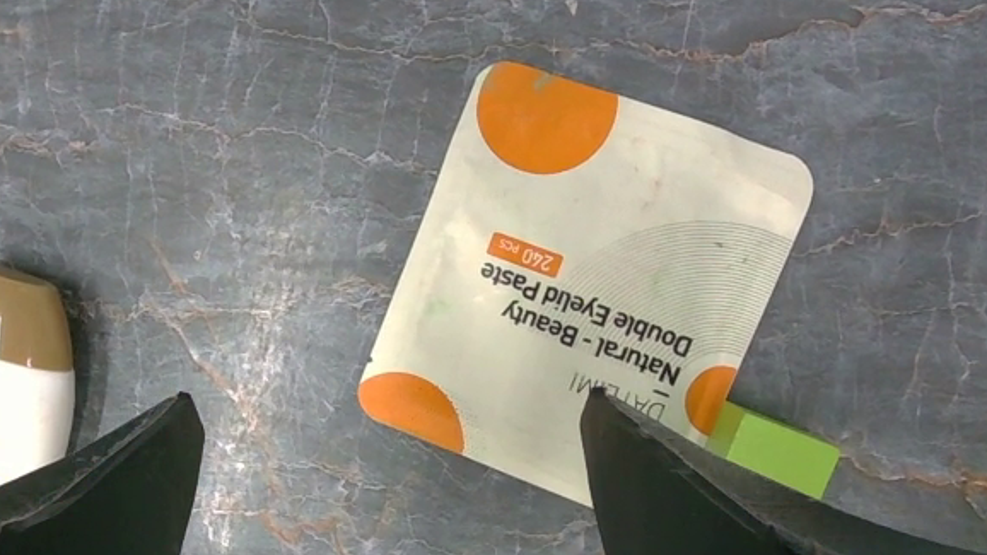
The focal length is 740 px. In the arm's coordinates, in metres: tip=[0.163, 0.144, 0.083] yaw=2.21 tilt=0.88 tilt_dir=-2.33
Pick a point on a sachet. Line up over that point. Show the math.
Sachet: pixel (583, 284)
Where the gripper would land: (440, 378)
Gap right in the picture: about 0.041 m
Gap up in the picture: about 0.028 m
Picture right, in the arm's axes = (cos(yaw), sin(yaw)) = (cos(2.21), sin(2.21)) = (-0.597, 0.803)
Picture up, in the arm's axes = (-sin(yaw), cos(yaw)) = (-0.803, -0.597)
Move = gap right * picture right + gap up * picture up = 0.041 * (-0.597, 0.803) + 0.028 * (-0.803, -0.597) = (-0.047, 0.016) m
New position = tip + move = (0.163, 0.144) + (-0.047, 0.016) = (0.116, 0.160) m
Length of the move = sqrt((-0.047)^2 + 0.016^2) = 0.050 m
Lined up already (within 0.02 m)? 0.050 >= 0.02, so no
